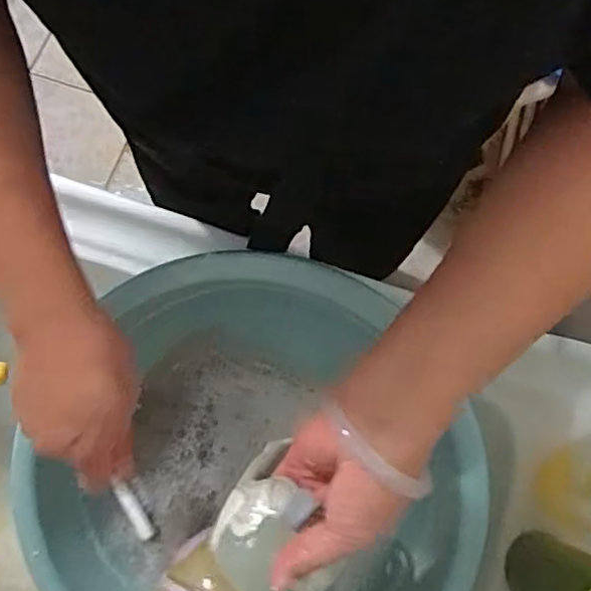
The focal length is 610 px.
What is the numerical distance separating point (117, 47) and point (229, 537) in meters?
0.318

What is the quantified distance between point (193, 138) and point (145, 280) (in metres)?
0.114

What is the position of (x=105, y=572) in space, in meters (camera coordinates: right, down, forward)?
(-0.162, 0.230, 0.563)

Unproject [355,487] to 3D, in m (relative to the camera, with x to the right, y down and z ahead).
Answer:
(0.032, 0.099, 0.340)

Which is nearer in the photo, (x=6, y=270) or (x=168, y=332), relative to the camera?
(x=6, y=270)

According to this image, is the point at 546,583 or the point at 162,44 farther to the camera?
the point at 546,583

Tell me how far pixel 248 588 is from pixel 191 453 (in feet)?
0.735

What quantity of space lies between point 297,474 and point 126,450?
120 mm

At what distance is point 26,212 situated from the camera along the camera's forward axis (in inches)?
14.20

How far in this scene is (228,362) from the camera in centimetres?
58.6

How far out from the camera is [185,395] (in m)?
0.588

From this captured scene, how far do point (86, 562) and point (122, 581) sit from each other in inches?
1.37

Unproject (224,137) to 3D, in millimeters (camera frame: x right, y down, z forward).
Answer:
(-53, -120, 449)

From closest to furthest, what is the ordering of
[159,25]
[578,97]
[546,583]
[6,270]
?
[578,97], [6,270], [159,25], [546,583]

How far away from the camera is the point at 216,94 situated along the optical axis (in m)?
0.433

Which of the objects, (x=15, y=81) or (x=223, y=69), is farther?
(x=223, y=69)

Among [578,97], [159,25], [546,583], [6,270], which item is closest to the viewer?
[578,97]

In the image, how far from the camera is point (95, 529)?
0.571m

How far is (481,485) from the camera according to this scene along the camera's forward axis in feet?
1.560

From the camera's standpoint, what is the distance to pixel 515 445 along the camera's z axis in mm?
580

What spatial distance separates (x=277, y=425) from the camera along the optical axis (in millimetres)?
590

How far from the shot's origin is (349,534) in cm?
34.9

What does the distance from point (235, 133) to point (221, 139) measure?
0.011m
